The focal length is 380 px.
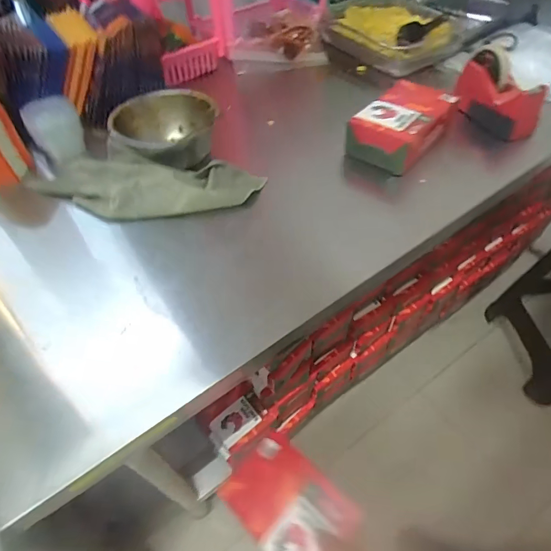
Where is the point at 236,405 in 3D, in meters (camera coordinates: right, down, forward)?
(-0.079, 0.267, 0.776)

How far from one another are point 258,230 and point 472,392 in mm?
846

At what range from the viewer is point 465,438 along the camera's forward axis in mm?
1090

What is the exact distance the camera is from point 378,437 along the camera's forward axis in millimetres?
1090

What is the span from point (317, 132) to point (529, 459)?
105.1 centimetres

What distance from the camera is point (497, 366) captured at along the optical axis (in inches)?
48.45

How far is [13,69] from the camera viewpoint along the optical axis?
0.59 meters

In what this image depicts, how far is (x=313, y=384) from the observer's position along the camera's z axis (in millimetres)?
862

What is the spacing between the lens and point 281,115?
0.85 meters

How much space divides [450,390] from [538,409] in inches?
9.85

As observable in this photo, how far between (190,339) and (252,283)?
246 millimetres

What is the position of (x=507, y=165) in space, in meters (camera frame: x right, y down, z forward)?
(0.475, -0.225, 0.773)

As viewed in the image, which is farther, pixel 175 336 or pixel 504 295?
pixel 504 295

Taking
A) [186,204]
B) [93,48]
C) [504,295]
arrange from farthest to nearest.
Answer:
[504,295]
[93,48]
[186,204]

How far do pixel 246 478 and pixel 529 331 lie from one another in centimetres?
110.2

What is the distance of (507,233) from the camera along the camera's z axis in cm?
108.2

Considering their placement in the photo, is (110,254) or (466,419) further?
(466,419)

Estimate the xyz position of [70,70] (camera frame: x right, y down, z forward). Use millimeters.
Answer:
(-363, -363, 670)

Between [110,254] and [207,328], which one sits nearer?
[110,254]

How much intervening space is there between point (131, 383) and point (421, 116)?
0.92 m

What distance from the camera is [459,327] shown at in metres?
1.32

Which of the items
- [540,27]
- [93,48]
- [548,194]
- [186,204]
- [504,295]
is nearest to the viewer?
[186,204]

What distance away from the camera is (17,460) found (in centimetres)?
83.1
